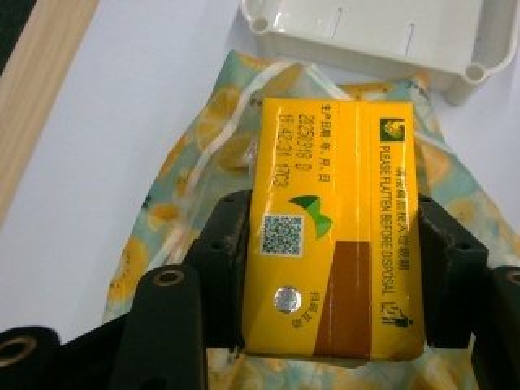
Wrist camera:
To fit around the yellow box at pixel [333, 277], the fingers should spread 4.1 centimetres.
